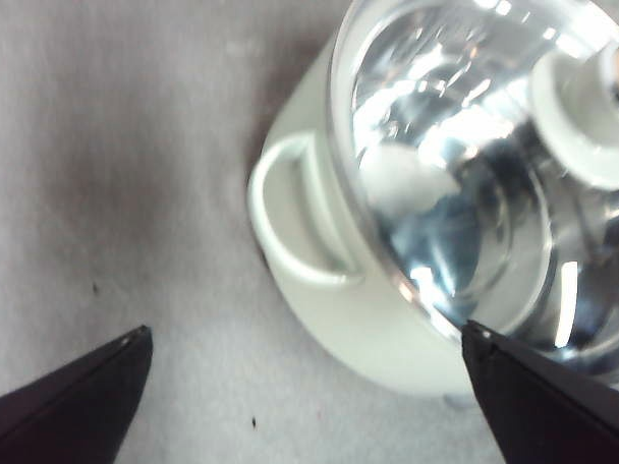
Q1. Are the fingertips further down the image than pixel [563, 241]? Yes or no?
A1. Yes.

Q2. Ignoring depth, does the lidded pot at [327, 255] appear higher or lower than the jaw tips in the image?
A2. Higher.

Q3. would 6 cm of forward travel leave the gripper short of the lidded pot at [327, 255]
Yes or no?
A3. Yes.

